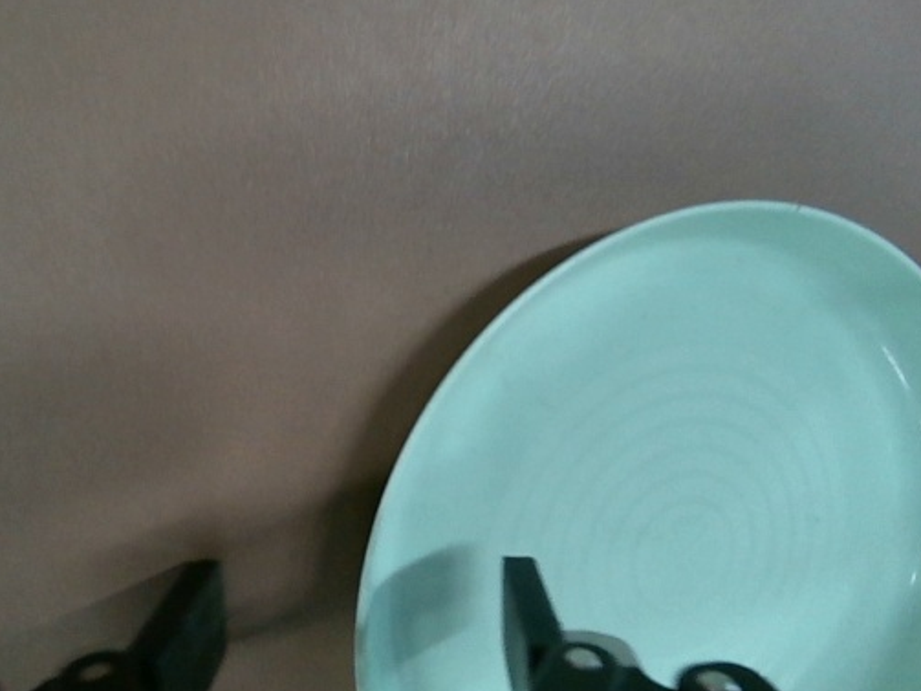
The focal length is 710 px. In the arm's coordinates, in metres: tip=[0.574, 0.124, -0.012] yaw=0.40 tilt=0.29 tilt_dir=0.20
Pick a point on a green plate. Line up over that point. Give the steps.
Green plate: pixel (696, 446)
Going straight down, the gripper lands at: (364, 591)
Gap right in the image ≈ 0.086 m
Gap up in the image ≈ 0.027 m
Image right, in the arm's axes = (cos(yaw), sin(yaw)) = (cos(0.40), sin(0.40)) = (0.921, 0.389)
Image up, in the arm's axes = (-sin(yaw), cos(yaw)) = (-0.389, 0.921)
Move = gap right × image right + gap up × image up = 0.086 × (0.921, 0.389) + 0.027 × (-0.389, 0.921) = (0.069, 0.058) m
Target = tip + move = (0.574, 0.124) + (0.069, 0.058) = (0.643, 0.182) m
Distance to move = √(0.069² + 0.058²) = 0.090 m
Lined up before moving (within 0.02 m)? 0.090 ≥ 0.02, so no
